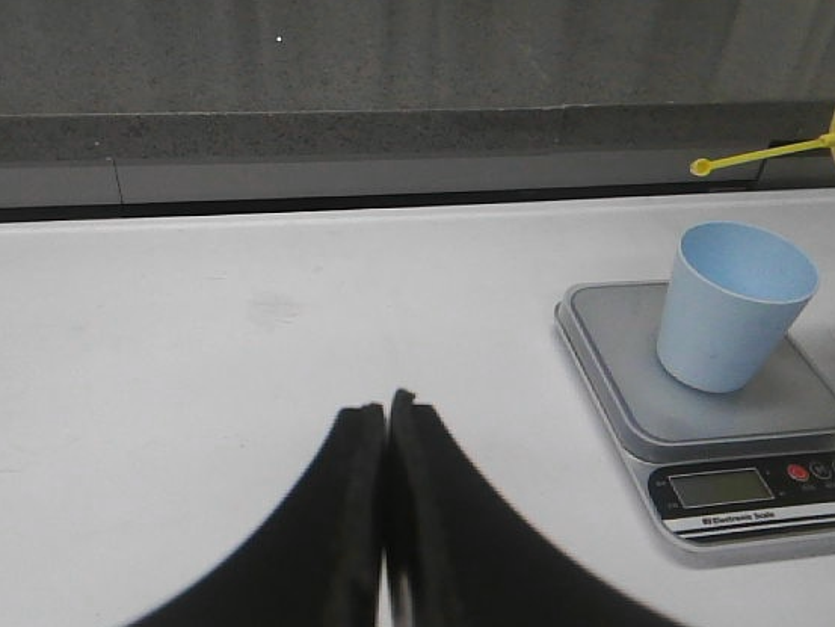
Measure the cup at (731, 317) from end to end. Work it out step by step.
True span ≈ 10.1 cm
Endpoints: (709, 392), (759, 229)
Span in pixels = √((759 − 709)² + (392 − 229)²) = 170 px
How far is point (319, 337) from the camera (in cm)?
52.6
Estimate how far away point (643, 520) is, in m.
0.418
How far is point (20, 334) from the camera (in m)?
0.513
